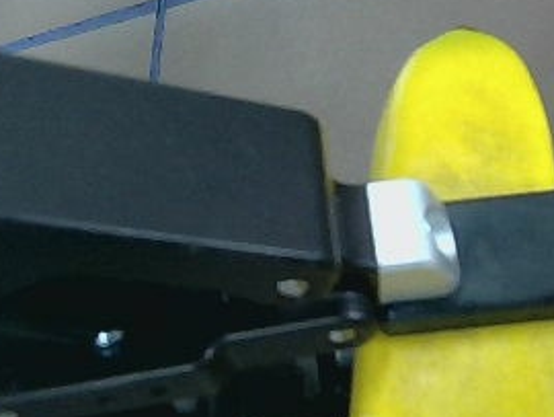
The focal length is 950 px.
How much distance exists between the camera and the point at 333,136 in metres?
0.517

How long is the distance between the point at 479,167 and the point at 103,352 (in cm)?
7.7

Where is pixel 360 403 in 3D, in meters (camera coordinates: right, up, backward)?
(0.014, -0.033, -0.160)

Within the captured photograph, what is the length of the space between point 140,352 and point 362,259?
4.5 centimetres

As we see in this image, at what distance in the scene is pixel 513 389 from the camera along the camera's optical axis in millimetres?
152

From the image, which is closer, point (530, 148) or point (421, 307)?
point (421, 307)

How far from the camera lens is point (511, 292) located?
0.156 meters

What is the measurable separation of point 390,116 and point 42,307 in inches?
2.97

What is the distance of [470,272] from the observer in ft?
0.523

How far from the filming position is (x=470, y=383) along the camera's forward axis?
0.154 m

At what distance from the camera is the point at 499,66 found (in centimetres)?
18.9

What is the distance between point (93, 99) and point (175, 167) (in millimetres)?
17

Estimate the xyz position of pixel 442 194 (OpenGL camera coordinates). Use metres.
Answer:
(0.030, 0.003, -0.173)

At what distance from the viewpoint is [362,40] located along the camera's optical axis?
1.686 feet

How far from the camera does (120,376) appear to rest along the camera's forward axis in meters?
0.174

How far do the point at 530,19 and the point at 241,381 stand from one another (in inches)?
12.16

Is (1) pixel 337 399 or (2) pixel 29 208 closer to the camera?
(2) pixel 29 208

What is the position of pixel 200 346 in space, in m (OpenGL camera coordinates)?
(-0.014, -0.025, -0.170)

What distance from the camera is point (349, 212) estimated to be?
6.39 inches

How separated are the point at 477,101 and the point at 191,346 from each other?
7.2cm
